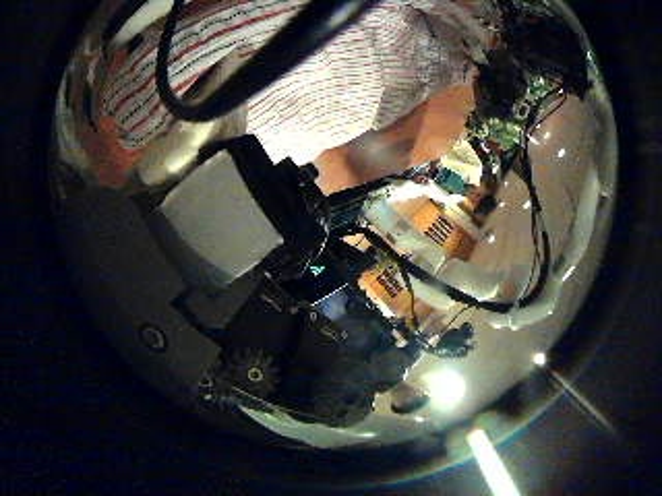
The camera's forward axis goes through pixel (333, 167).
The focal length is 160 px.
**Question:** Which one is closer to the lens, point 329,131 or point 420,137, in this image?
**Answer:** point 329,131

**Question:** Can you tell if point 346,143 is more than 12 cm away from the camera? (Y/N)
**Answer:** Y

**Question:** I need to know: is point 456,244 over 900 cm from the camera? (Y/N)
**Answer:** N

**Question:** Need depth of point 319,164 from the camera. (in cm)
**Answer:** 22.4 cm

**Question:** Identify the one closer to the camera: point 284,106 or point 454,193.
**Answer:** point 284,106

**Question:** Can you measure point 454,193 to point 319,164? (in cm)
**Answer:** 135.1 cm

